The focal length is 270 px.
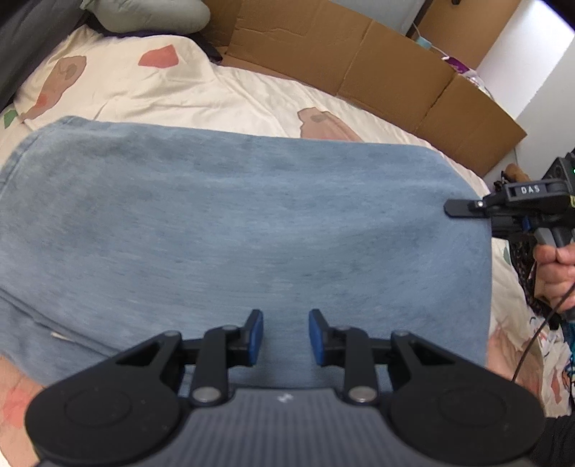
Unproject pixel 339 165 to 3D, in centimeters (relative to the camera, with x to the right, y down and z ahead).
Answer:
(5.4, -8.3, 24.7)

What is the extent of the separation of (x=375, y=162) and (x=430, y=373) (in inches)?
9.17

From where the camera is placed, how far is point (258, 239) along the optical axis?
196mm

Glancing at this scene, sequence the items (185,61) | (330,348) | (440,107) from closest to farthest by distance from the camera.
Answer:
(330,348) < (185,61) < (440,107)

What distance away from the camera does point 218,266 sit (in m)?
0.183

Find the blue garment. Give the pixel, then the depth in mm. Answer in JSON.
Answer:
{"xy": [252, 230], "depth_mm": 200}

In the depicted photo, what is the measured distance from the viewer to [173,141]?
0.742ft

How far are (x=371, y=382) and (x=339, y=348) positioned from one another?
0.033 meters

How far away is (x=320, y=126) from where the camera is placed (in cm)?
40.8

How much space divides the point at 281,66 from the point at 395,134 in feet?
1.070

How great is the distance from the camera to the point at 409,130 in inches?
21.24

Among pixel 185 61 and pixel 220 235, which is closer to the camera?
pixel 220 235

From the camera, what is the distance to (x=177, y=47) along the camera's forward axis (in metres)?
0.343

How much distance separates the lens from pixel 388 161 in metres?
0.253

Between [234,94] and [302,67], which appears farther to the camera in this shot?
[302,67]

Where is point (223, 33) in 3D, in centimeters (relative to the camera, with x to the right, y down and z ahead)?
(-16.0, -56.3, 50.0)

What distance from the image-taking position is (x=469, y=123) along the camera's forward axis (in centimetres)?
44.1

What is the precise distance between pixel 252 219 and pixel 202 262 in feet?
0.173
